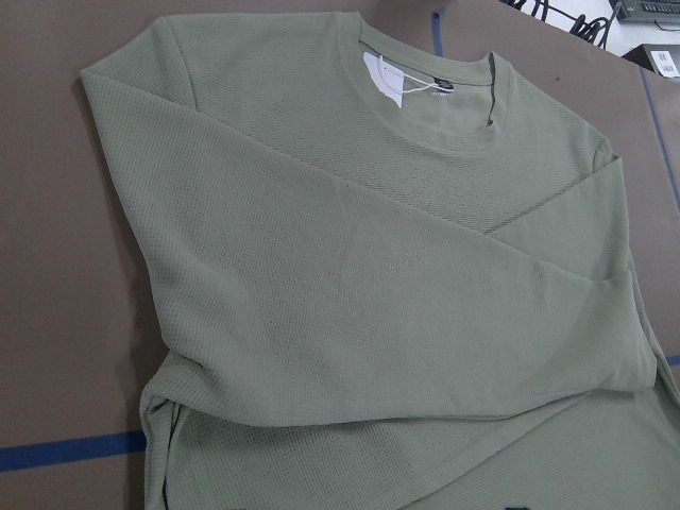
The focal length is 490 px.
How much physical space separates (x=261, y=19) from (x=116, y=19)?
0.335ft

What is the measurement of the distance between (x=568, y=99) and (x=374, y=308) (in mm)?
391

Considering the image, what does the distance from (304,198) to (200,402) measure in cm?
14.8

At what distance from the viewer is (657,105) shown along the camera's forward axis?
27.10 inches

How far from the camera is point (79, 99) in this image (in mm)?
274

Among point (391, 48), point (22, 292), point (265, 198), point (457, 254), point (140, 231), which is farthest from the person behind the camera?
point (391, 48)

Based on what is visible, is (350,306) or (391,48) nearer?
(350,306)

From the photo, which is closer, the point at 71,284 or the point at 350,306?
the point at 71,284

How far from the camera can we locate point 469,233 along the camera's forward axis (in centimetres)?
40.9

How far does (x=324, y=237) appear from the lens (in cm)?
33.3

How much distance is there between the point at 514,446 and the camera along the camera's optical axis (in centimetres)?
37.1

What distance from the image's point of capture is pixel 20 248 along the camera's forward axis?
0.239 metres

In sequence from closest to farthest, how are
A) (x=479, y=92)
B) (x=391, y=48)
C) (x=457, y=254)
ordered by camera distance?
(x=457, y=254) → (x=391, y=48) → (x=479, y=92)

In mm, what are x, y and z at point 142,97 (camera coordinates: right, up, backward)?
(-117, 95, -292)

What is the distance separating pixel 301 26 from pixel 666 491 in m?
0.522

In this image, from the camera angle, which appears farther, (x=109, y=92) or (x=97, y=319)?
(x=109, y=92)

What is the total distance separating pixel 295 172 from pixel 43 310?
0.563ft

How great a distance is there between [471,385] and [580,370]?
126 millimetres

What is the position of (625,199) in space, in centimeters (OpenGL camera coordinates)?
(31.6, 6.5, -54.7)

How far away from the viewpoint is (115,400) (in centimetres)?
24.1

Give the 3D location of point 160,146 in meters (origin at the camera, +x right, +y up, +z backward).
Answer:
(-0.105, 0.066, -0.291)

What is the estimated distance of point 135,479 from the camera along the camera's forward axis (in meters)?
0.236

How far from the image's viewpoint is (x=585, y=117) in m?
0.573
